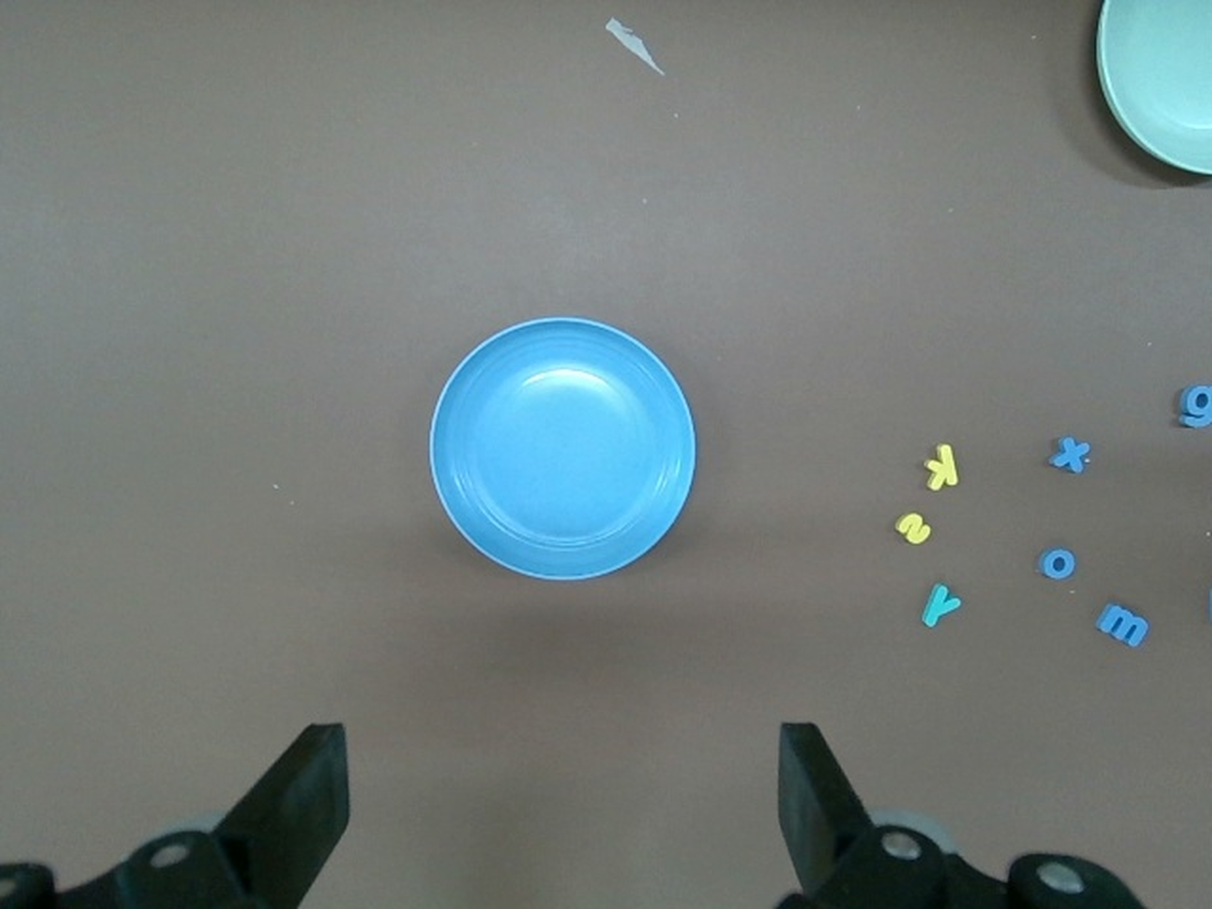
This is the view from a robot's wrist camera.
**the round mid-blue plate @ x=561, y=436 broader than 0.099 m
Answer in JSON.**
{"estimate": true}

